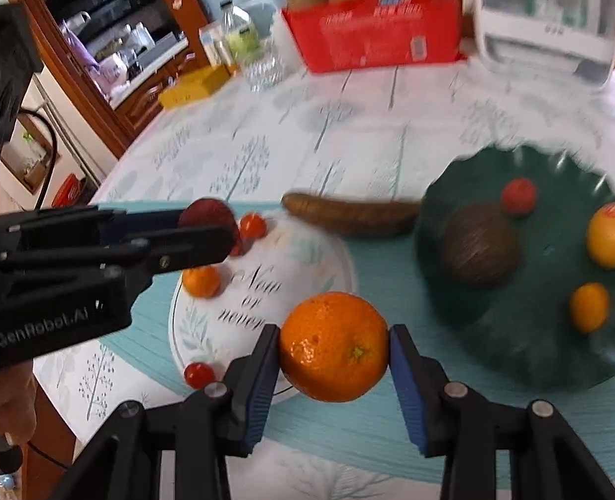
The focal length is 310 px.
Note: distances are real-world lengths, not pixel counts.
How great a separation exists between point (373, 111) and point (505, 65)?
0.869 ft

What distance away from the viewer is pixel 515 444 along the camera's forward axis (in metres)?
0.056

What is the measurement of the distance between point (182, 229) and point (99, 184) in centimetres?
172.7

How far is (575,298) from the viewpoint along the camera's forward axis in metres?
0.159

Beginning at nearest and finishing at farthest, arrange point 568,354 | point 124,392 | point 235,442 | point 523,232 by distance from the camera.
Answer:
point 235,442 → point 568,354 → point 523,232 → point 124,392

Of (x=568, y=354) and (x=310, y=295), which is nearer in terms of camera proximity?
(x=568, y=354)

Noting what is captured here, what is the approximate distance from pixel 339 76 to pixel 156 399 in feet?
1.822

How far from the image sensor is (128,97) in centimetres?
122.6

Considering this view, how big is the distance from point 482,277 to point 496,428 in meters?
0.142

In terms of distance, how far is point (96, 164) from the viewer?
1.380 m

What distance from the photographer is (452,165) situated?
25.5 centimetres

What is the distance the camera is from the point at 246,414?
0.239 feet

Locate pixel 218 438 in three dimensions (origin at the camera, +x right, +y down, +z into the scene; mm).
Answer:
(-24, 49, 66)

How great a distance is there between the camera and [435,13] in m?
0.330

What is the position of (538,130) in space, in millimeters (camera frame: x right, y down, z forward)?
(286, -154, 277)

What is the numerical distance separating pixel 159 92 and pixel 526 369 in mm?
1878

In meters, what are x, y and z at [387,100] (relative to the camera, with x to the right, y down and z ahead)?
(0.113, -0.219, 0.392)

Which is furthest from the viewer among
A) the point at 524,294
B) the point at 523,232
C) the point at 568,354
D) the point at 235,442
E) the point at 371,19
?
the point at 371,19

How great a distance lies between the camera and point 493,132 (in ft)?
0.980

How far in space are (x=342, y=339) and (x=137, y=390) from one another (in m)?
0.286

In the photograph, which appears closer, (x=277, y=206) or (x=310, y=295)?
(x=310, y=295)

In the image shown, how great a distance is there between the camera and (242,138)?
453 mm
